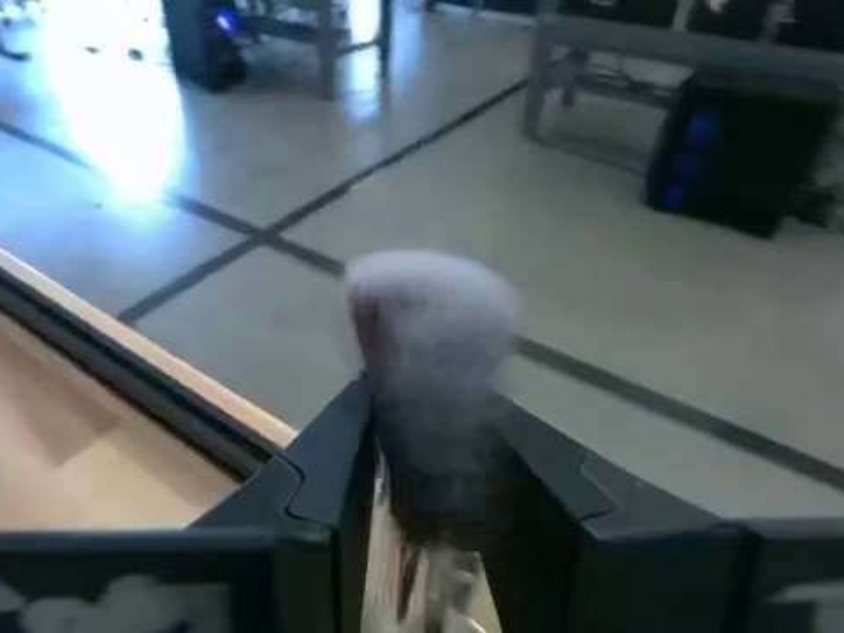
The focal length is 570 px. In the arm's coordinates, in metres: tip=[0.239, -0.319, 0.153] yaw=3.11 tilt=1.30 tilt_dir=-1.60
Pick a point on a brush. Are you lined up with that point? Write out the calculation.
Brush: pixel (433, 305)
Going straight down, the gripper lands at: (425, 408)
Offset right in the image ≈ 0.000 m
Offset up in the image ≈ 0.000 m
Image right, in the arm's axes = (cos(yaw), sin(yaw)) = (cos(3.11), sin(3.11)) = (-1.000, 0.032)
Image up, in the arm's axes = (-sin(yaw), cos(yaw)) = (-0.032, -1.000)
Move = offset right * image right + offset up * image up = 0.000 * (-1.000, 0.032) + 0.000 * (-0.032, -1.000) = (0.000, 0.000) m
Goal = tip + move = (0.239, -0.319) + (0.000, 0.000) = (0.239, -0.319) m
Distance to move = sqrt(0.000^2 + 0.000^2) = 0.000 m
Lined up (within 0.02 m)? 0.000 < 0.02, so yes
